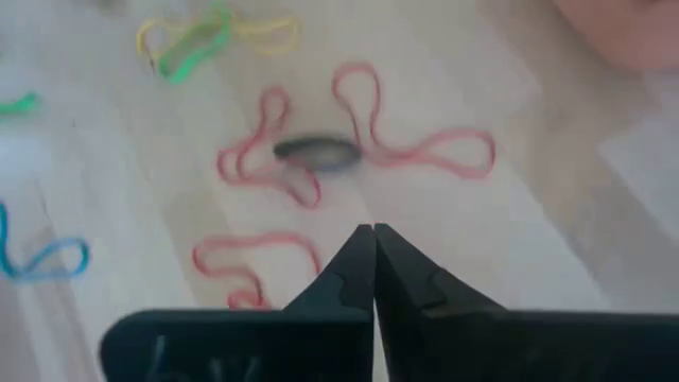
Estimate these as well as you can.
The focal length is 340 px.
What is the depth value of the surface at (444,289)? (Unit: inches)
2.6

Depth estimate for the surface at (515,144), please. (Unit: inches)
8.7

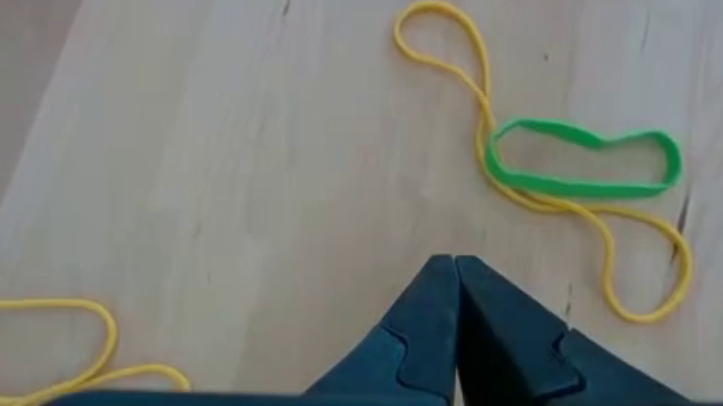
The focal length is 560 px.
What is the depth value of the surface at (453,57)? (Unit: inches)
8.2

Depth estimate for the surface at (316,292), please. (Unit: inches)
7.5

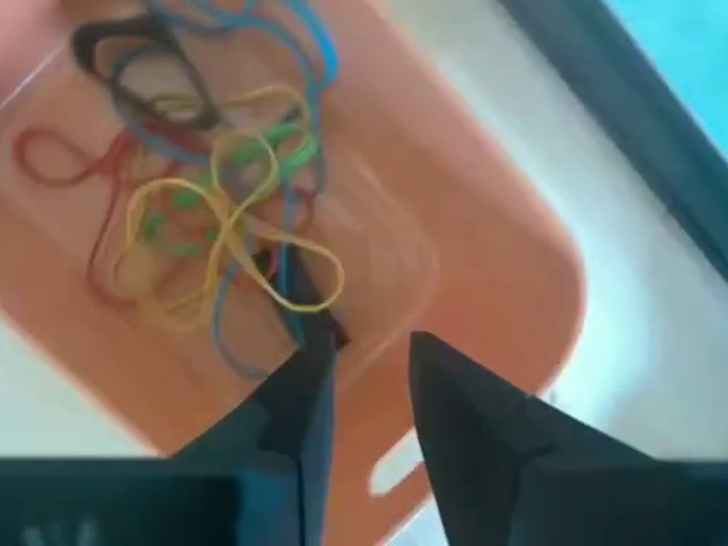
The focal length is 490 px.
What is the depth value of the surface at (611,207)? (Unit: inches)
9.2

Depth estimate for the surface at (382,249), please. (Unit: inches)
8.3

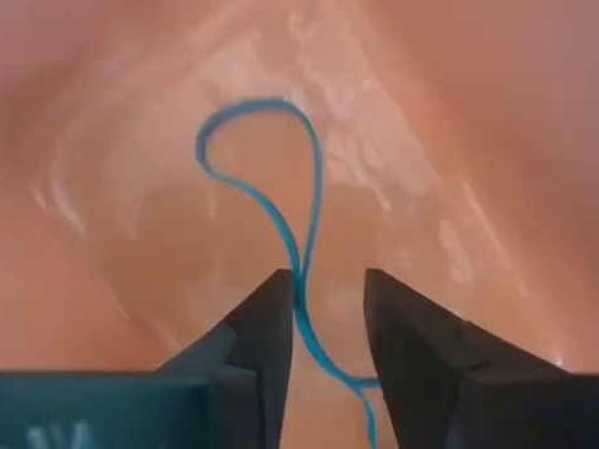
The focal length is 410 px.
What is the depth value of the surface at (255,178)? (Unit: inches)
5.0

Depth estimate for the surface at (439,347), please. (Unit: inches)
2.6

